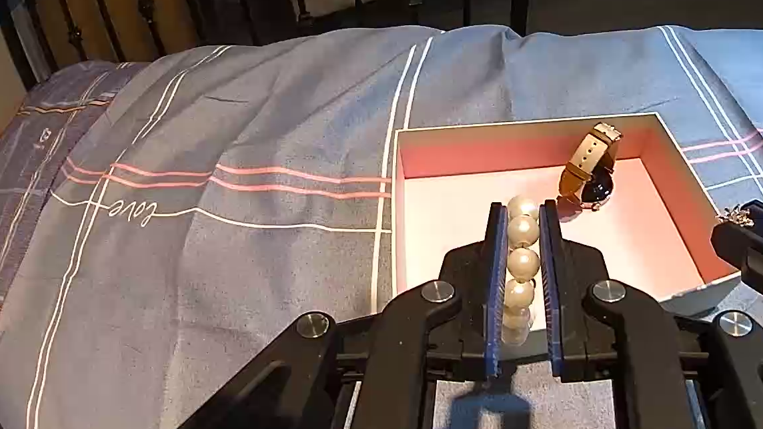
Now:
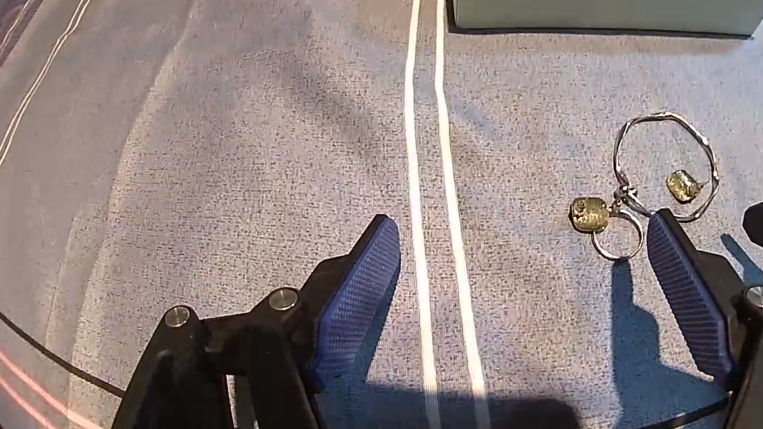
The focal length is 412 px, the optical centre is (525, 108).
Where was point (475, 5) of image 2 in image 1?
hidden
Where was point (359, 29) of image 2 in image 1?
hidden
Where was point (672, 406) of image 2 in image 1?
out of view
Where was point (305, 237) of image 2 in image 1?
out of view
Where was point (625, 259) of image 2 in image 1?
out of view
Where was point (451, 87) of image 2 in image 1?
out of view
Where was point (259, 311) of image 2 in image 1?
on the gripper
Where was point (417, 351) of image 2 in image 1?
out of view
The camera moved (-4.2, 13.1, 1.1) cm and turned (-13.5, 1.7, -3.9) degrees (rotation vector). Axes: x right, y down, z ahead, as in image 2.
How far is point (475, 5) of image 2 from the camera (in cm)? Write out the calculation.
Same point in image 1: hidden, so can't triangulate
Depth by eye ≈ 19.3 cm
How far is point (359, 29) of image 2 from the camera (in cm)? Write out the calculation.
Same point in image 1: hidden, so can't triangulate
Depth by eye ≈ 18.4 cm
